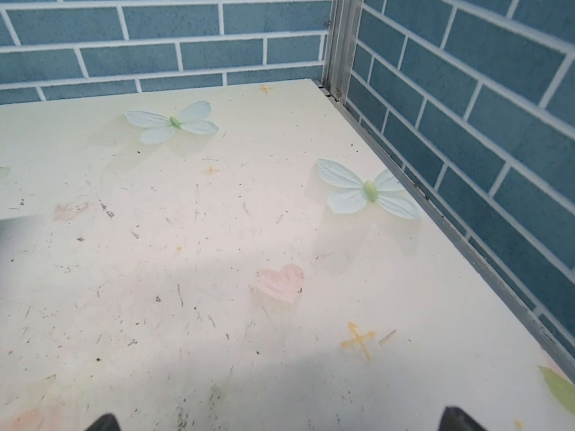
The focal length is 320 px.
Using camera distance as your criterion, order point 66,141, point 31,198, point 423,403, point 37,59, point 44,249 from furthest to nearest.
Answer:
1. point 37,59
2. point 66,141
3. point 31,198
4. point 44,249
5. point 423,403

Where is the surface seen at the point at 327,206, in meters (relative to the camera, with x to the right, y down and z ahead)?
(0.038, -0.006, 0.309)

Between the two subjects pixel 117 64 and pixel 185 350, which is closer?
pixel 185 350

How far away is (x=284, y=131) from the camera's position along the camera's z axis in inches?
15.87

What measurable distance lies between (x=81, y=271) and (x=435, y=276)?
271mm

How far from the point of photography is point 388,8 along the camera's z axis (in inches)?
16.95

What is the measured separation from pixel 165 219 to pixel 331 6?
401mm

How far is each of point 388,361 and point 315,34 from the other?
1.534 ft

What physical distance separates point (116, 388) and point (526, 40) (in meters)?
0.374

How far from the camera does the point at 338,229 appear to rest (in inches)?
11.37

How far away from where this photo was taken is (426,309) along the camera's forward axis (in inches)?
9.28

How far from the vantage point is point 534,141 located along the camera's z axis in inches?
10.84

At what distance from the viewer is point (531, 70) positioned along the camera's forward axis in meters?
0.272

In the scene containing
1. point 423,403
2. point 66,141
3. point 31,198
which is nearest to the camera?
point 423,403

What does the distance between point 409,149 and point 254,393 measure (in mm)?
347

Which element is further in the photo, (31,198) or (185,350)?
(31,198)

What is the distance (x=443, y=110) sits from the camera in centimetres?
36.5

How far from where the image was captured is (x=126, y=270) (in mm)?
239

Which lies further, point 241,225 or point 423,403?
point 241,225

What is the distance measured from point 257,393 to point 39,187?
0.896 feet

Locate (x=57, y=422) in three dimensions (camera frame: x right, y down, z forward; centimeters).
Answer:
(-12.5, 10.5, 16.4)

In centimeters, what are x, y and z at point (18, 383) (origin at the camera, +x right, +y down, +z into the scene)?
(-15.6, 9.1, 17.6)

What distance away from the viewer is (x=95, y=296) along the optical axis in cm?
22.1
